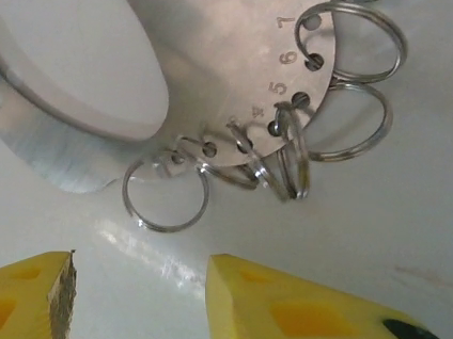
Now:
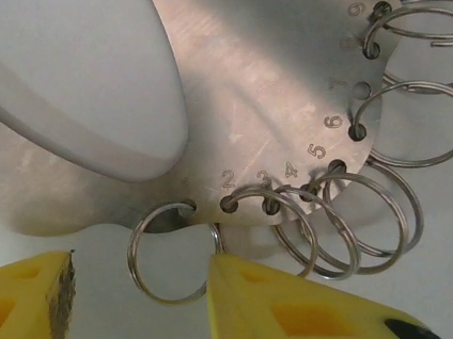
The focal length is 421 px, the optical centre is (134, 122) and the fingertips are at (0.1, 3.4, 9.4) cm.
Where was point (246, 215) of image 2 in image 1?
[225, 157]
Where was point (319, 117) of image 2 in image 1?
[275, 57]
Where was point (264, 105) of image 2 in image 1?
[223, 59]
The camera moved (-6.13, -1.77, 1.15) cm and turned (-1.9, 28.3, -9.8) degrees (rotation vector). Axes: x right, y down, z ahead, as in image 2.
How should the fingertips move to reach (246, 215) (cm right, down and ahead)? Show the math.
In image 1: (225, 157)
Lens distortion: small
With the camera's turn undone = (225, 157) rotated by (1.9, -28.3, 9.8) degrees = (7, 140)
Parallax in x = 7 - 246 = -239 px
Pixels from centre = 7 - 134 = -127 px
Depth = (focal length × move right - pixels from centre × move ahead) / parallax = (421 × (-6.13) - (-127) × 1.15) / (-239) = (-2580.73 - (-146.05)) / (-239) = -2434.68 / (-239) = 10.2 cm
Right of the camera = (x - centre x) × depth / focal length = (246 - 134) × 10.2 / 421 = 2.7 cm
Down from the camera = (y - centre y) × depth / focal length = (215 - 122) × 10.2 / 421 = 2.3 cm
Offset = (right, down, depth) - fingertips = (2.7, 2.3, 10.2) - (0.1, 3.4, 9.4) = (2.6, -1.1, 0.8) cm
Between the fingers? maybe
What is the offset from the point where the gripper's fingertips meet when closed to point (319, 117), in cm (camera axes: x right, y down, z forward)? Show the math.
In image 1: (275, 57)
Lens distortion: small
With the camera's turn undone = (275, 57) rotated by (1.9, -28.3, 9.8) degrees = (72, 52)
Parallax in x = 72 - 319 = -247 px
Pixels from centre = 72 - 134 = -62 px
Depth = (focal length × move right - pixels from centre × move ahead) / parallax = (421 × (-6.13) - (-62) × 1.15) / (-247) = (-2580.73 - (-71.3)) / (-247) = -2509.43 / (-247) = 10.2 cm
Right of the camera = (x - centre x) × depth / focal length = (319 - 134) × 10.2 / 421 = 4.5 cm
Down from the camera = (y - centre y) × depth / focal length = (117 - 122) × 10.2 / 421 = -0.1 cm
Offset = (right, down, depth) - fingertips = (4.5, -0.1, 10.2) - (0.1, 3.4, 9.4) = (4.4, -3.5, 0.8) cm
Between the fingers? no
